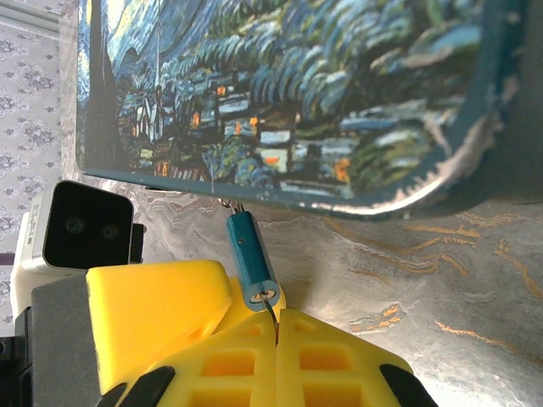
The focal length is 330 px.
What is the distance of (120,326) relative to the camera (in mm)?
87

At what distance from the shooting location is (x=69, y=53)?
567 millimetres

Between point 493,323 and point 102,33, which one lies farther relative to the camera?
point 102,33

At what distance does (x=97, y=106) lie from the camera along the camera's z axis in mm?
125

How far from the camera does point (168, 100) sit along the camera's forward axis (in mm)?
83

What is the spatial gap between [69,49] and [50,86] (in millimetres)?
173

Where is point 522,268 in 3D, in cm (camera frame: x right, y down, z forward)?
(6.6, 1.7, 8.7)

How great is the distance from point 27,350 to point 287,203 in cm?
12.0

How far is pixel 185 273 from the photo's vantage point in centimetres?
9.8

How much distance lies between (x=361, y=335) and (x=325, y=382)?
0.072 m

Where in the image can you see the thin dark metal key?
(271,310)

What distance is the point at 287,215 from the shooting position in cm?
15.5

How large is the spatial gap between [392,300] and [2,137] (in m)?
0.766

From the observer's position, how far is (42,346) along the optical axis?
0.325 ft

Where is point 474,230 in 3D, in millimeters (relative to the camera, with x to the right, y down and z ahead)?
(58, 8, 95)

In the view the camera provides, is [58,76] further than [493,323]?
Yes

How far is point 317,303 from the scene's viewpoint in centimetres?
14.1
